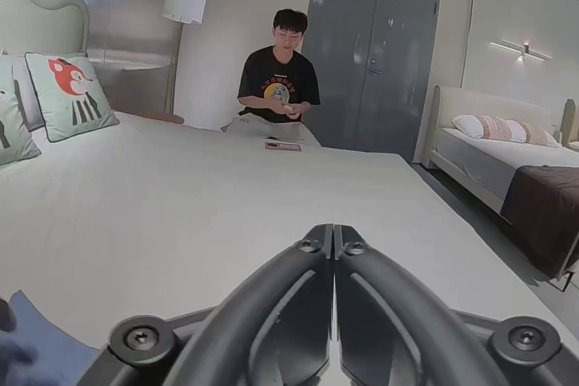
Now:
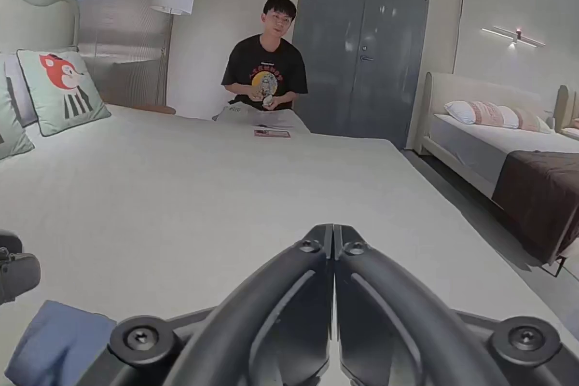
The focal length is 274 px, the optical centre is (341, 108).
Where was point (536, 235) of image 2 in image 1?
[544, 250]
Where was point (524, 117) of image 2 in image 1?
[531, 131]
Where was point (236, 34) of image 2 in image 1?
[247, 44]
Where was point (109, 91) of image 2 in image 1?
[117, 98]
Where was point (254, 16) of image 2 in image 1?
[263, 27]
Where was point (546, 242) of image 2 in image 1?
[554, 257]
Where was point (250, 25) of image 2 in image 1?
[260, 36]
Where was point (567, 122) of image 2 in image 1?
[574, 136]
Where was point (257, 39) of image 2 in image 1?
[270, 50]
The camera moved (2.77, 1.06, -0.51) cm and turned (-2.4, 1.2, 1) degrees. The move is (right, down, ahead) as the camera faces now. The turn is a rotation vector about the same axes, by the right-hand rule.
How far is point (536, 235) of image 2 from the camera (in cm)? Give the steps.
Match in image 1: (544, 250)
Lens distortion: too large to triangulate
Depth ≈ 117.0 cm
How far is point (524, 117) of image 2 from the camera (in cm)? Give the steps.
Match in image 1: (531, 131)
Lens distortion: too large to triangulate
Depth ≈ 269.8 cm
